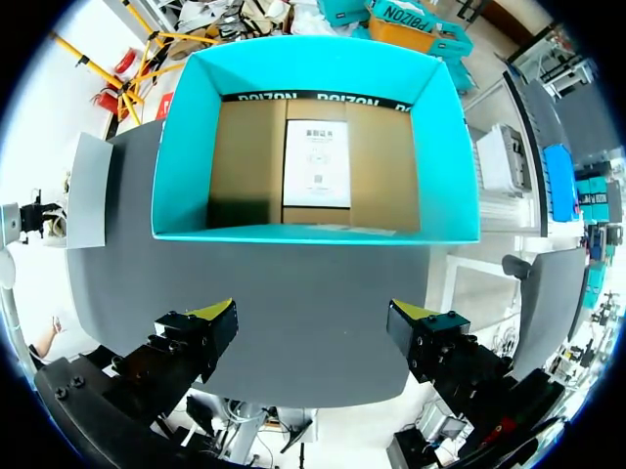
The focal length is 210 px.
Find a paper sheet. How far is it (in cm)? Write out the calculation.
Position in the image: (317, 161)
Edges: (285, 164), (348, 164)
Size in pixels = 348 - 285 = 63 px
Physical size ≈ 11.1 cm
Distance from the camera = focal length · physical size / size in pixels = 210 · 11.1 / 63 = 37.0 cm
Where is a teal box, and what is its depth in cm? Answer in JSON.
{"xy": [186, 148], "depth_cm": 24.5}
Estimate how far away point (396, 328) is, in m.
0.103
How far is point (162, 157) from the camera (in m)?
0.195
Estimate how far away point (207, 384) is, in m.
0.350
